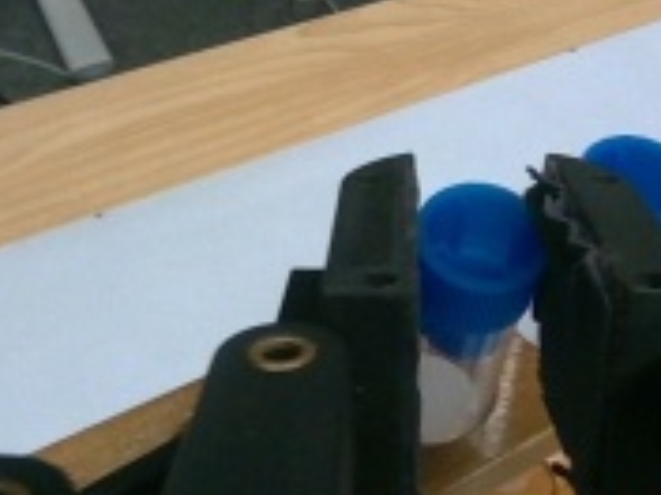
Q1. From where the camera stands, is the spot at 508,440 or the spot at 84,298 closer? Answer in a sentence.
A1. From the camera's viewpoint, the closer of the spot at 508,440 and the spot at 84,298 is the spot at 508,440.

Q2. Quick one: depth of the blue-capped test tube seen at 471,264? Answer in a sentence.
A2. The blue-capped test tube seen at 471,264 appears at a camera distance of 0.087 m.

Q3. Based on this photo, what's the distance between the spot at 508,440 and the spot at 163,380? Answer in a sentence.
A3. The 3D distance between the spot at 508,440 and the spot at 163,380 comes to 0.139 m.

Q4. If I'm looking through this camera, how far away is the spot at 223,429? Answer in a sentence.
A4. In camera coordinates, the spot at 223,429 has a depth of 0.063 m.

Q5. Please report the distance between the lens and the spot at 659,339. Answer in a sentence.
A5. Along the camera's viewing axis, the spot at 659,339 is 0.071 m out.

Q6. Which sits further from the lens, the spot at 430,13 or the spot at 163,380? Answer in a sentence.
A6. From the camera's viewpoint, the farther of the spot at 163,380 and the spot at 430,13 is the spot at 430,13.

Q7. Please report the distance between the lens and the spot at 362,133. Answer in a sentence.
A7. Seen from the camera, the spot at 362,133 lies at a depth of 0.293 m.

Q8. What is the distance between the spot at 84,298 and the blue-capped test tube seen at 471,264, measured point to point? Answer in a sentence.
A8. The vector from the spot at 84,298 to the blue-capped test tube seen at 471,264 has a length of 0.179 m.

